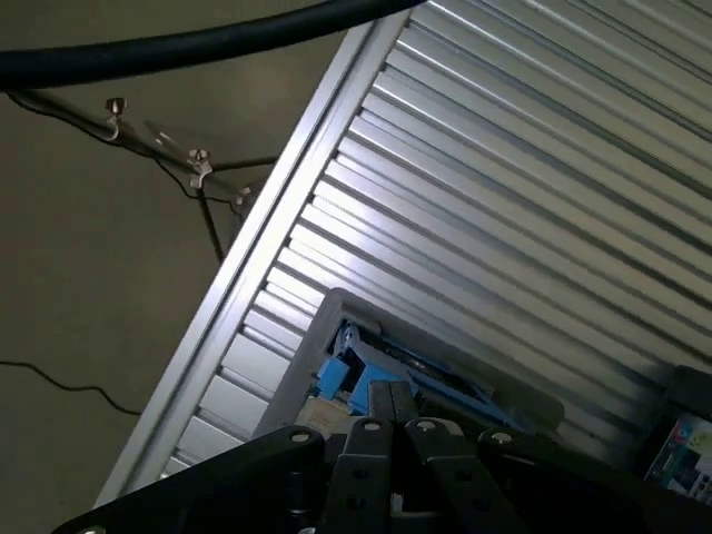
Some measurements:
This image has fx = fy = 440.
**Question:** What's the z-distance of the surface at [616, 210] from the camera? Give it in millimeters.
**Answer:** 356

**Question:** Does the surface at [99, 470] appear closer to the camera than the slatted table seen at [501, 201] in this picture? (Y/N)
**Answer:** N

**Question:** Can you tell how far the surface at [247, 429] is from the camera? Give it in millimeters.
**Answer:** 359

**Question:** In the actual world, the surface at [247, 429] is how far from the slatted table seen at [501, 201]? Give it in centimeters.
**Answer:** 27.9

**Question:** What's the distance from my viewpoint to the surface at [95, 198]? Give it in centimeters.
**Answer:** 119.2

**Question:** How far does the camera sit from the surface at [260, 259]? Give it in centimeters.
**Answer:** 35.6

